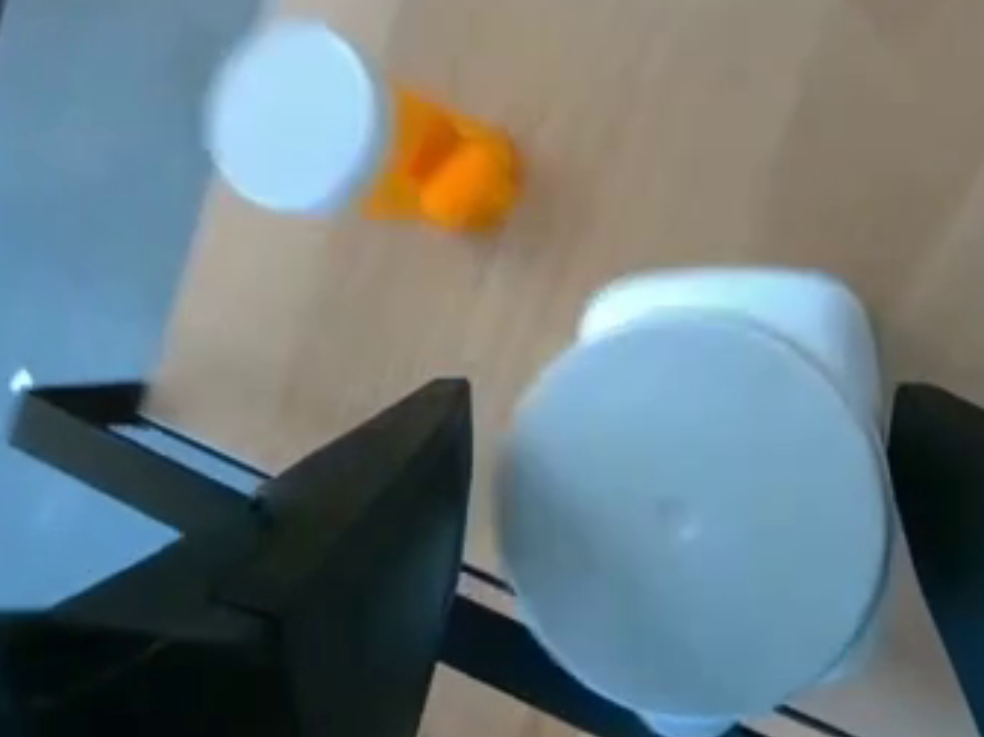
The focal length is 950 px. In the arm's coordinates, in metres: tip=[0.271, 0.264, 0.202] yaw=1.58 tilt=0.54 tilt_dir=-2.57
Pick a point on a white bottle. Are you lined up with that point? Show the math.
White bottle: pixel (697, 503)
Where the gripper would land: (702, 429)
Offset right in the image ≈ 0.004 m
Offset up in the image ≈ -0.005 m
Image right, in the arm's axes = (cos(yaw), sin(yaw)) = (cos(1.58), sin(1.58)) = (-0.009, 1.000)
Image up, in the arm's axes = (-sin(yaw), cos(yaw)) = (-1.000, -0.009)
Move = offset right · image right + offset up · image up = 0.004 · (-0.009, 1.000) + (-0.005) · (-1.000, -0.009) = (0.005, 0.004) m
Target = tip + move = (0.271, 0.264) + (0.005, 0.004) = (0.276, 0.268) m
Length of the move = √(0.005² + 0.004²) = 0.006 m
Lined up (within 0.02 m)? 0.006 < 0.02, so yes
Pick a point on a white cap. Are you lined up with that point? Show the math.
White cap: pixel (339, 133)
Where the gripper would land: (702, 429)
Offset right in the image ≈ -0.052 m
Offset up in the image ≈ 0.039 m
Image right, in the arm's axes = (cos(yaw), sin(yaw)) = (cos(1.58), sin(1.58)) = (-0.009, 1.000)
Image up, in the arm's axes = (-sin(yaw), cos(yaw)) = (-1.000, -0.009)
Move = offset right · image right + offset up · image up = -0.052 · (-0.009, 1.000) + 0.039 · (-1.000, -0.009) = (-0.039, -0.052) m
Target = tip + move = (0.271, 0.264) + (-0.039, -0.052) = (0.232, 0.212) m
Length of the move = √((-0.039)² + (-0.052)²) = 0.065 m
Lined up (within 0.02 m)? 0.065 ≥ 0.02, so no
